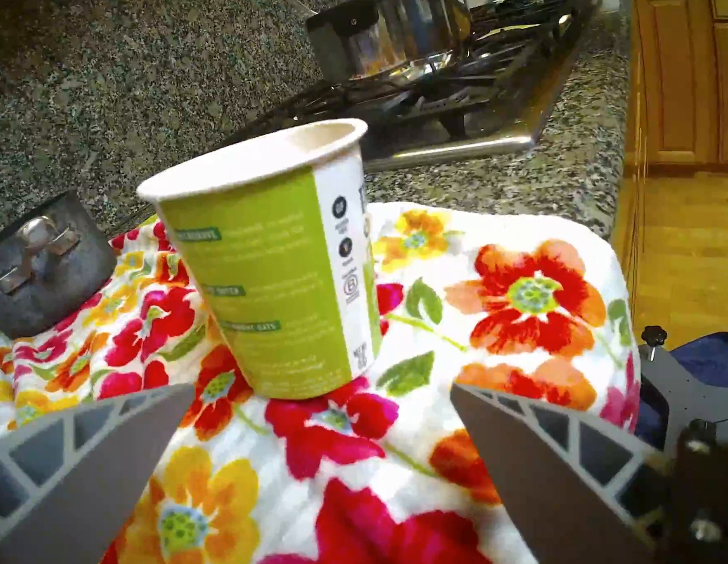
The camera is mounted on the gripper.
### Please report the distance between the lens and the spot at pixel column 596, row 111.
0.311 m

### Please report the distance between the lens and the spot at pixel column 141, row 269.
0.369 m

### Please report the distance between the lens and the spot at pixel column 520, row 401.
0.090 m

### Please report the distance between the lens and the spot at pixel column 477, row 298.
0.184 m

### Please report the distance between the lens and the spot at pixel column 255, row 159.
0.179 m

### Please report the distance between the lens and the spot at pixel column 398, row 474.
0.125 m

